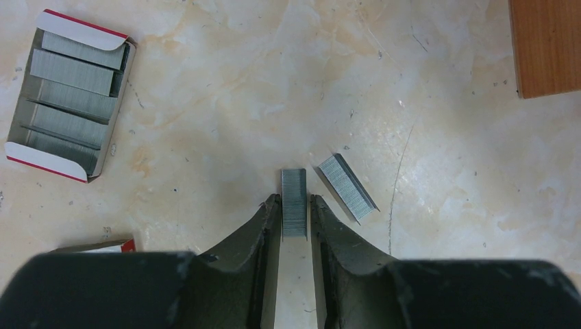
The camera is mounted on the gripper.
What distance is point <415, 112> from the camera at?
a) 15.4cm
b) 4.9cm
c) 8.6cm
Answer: a
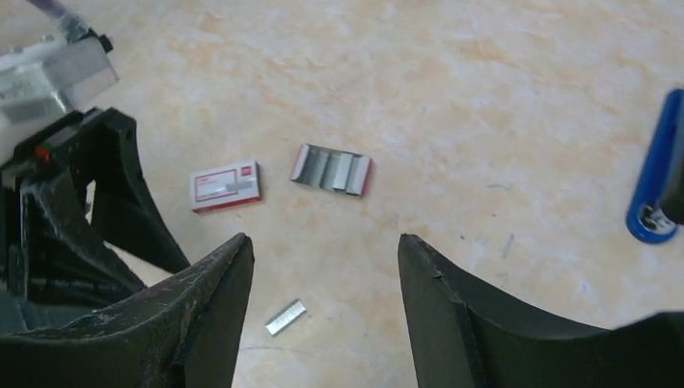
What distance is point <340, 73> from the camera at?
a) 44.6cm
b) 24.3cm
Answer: a
